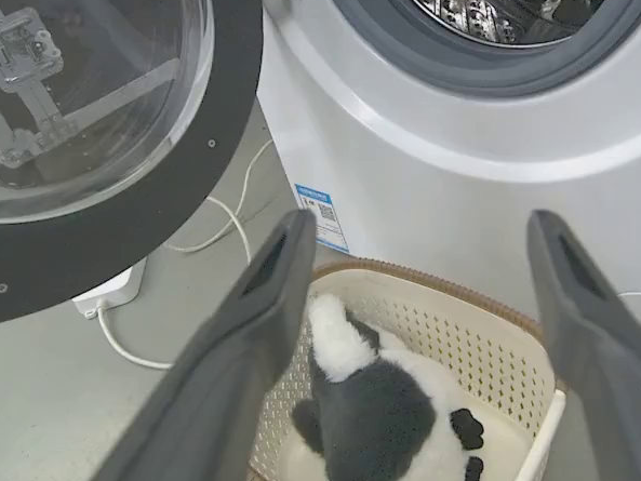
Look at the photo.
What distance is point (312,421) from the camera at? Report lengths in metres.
Looks like 0.591 metres.
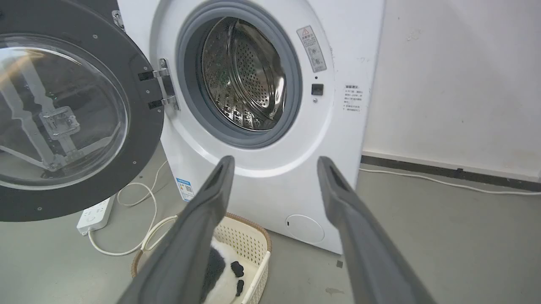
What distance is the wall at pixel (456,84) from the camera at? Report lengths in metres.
Looks like 0.712 metres.
